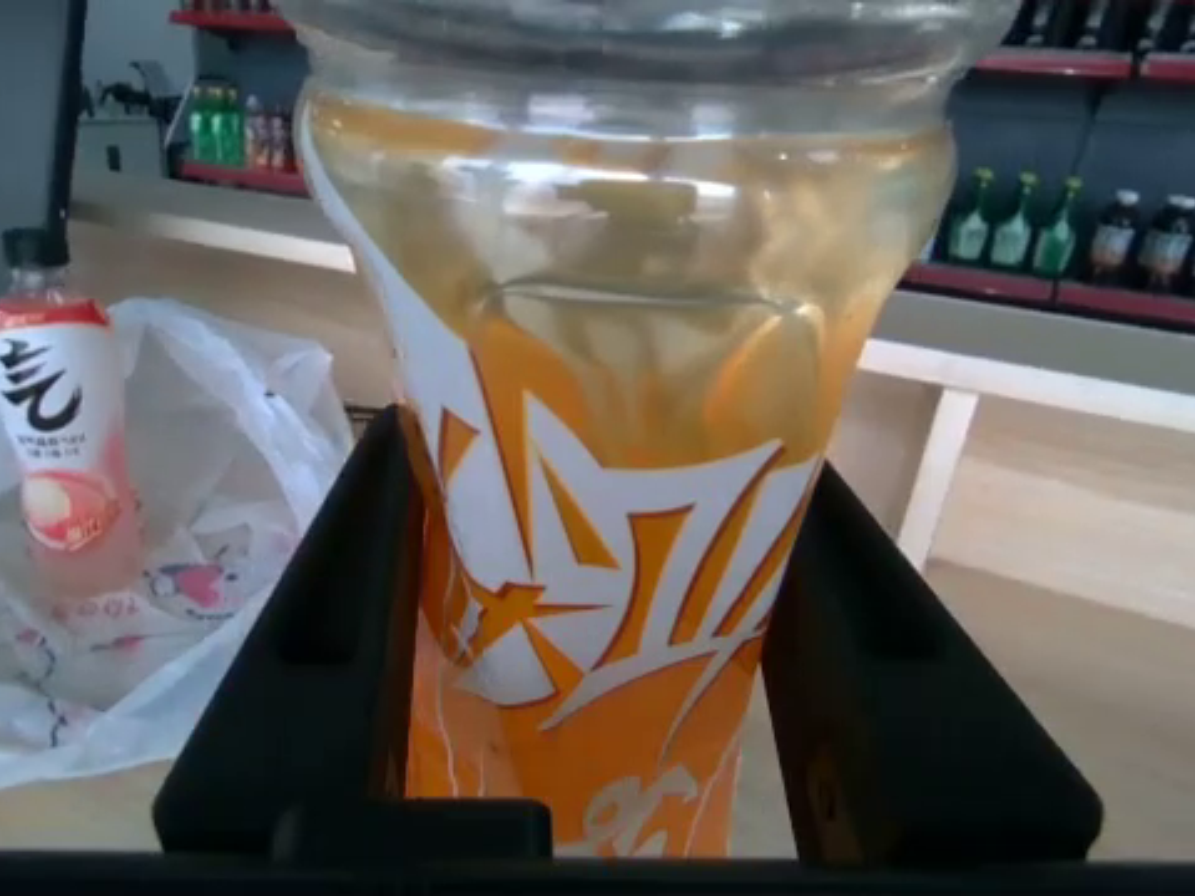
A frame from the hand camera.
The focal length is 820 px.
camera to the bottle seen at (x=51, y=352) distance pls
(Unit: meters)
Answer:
approx. 0.416 m
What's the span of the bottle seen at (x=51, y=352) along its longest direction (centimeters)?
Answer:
approx. 20.5 cm
